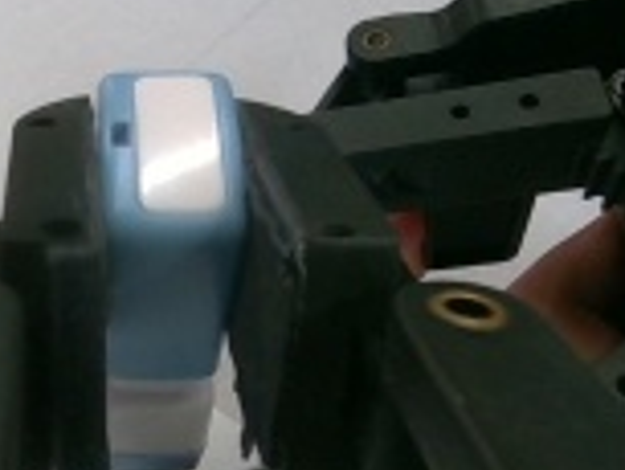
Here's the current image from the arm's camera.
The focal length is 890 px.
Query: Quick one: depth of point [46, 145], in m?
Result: Roughly 0.099 m.
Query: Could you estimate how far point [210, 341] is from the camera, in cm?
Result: Roughly 10.6 cm.
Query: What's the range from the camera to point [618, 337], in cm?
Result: Roughly 16.1 cm.
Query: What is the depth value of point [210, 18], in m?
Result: Roughly 0.330 m.
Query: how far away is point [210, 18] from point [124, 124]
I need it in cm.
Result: Roughly 23.6 cm.
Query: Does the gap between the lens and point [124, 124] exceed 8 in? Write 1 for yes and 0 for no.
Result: 0
